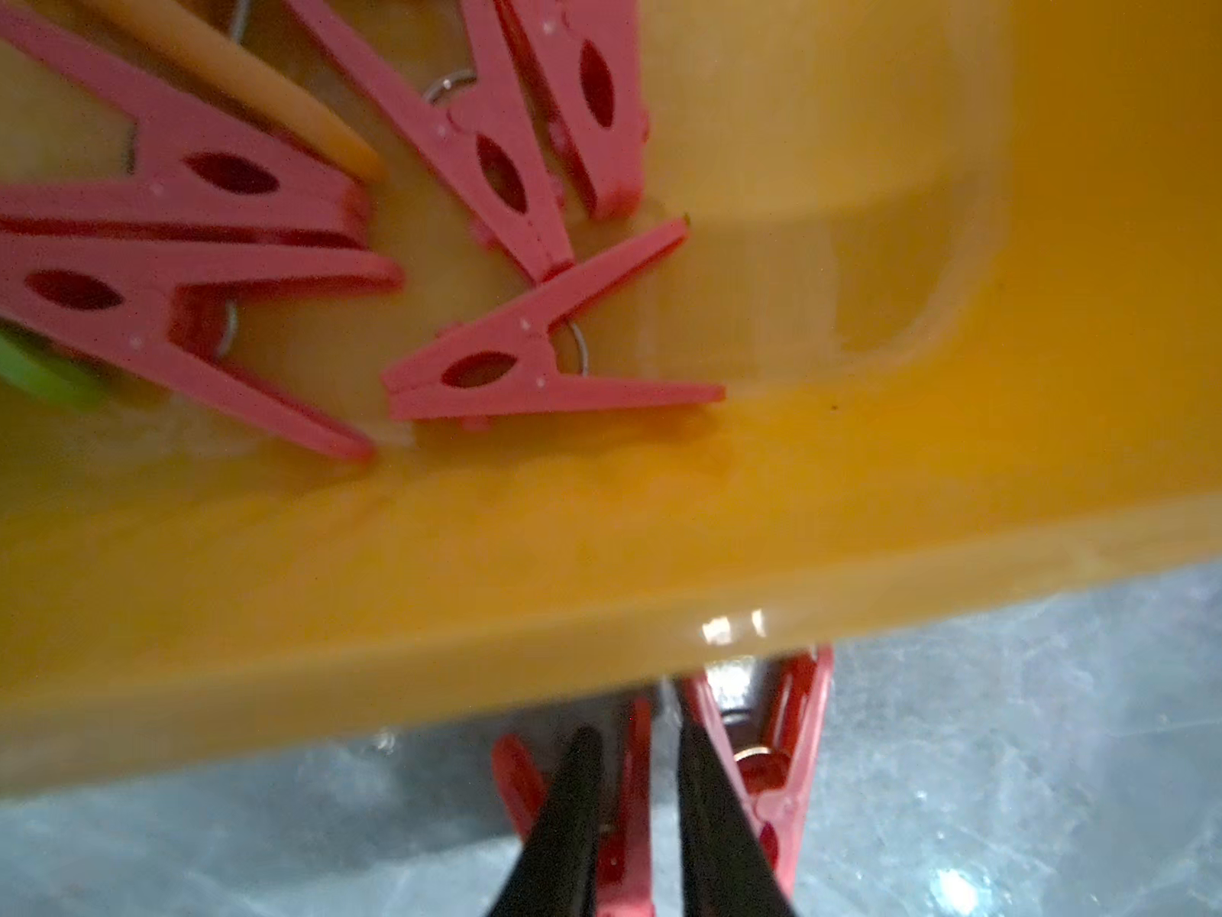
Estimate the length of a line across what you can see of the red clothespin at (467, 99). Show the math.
Actual span ≈ 1.9 cm
Edge pixels: (412, 145), (512, 62)
Span in the image = sqrt((512 - 412)^2 + (145 - 62)^2) = 130 px
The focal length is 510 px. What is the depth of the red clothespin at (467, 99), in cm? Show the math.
Depth = focal length * actual span / span in the image = 510 * 1.9 / 130 = 7.5 cm
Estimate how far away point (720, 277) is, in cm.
9.7
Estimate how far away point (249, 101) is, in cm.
7.5
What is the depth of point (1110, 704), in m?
0.13
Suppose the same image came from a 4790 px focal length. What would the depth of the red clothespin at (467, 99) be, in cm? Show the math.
Depth = focal length * actual span / span in the image = 4790 * 1.9 / 130 = 70.0 cm
